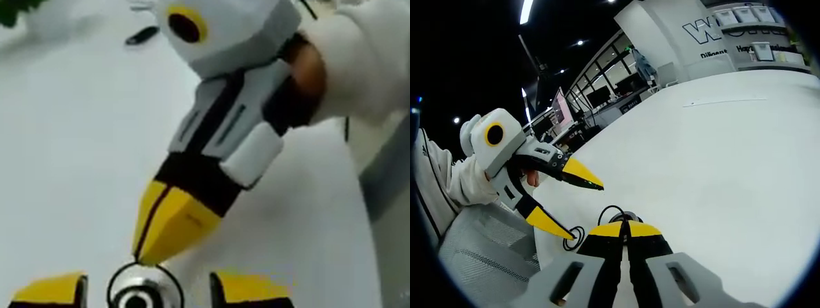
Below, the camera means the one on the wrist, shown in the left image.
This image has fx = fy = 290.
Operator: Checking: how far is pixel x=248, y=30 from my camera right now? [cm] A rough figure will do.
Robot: 14
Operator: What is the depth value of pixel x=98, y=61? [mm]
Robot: 480
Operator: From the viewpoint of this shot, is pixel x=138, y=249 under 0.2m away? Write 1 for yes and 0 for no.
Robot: 1
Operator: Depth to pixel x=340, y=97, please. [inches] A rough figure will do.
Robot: 7
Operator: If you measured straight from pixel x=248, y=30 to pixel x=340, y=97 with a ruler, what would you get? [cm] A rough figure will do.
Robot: 8
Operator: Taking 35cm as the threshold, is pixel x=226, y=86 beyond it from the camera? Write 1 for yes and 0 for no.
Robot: 0
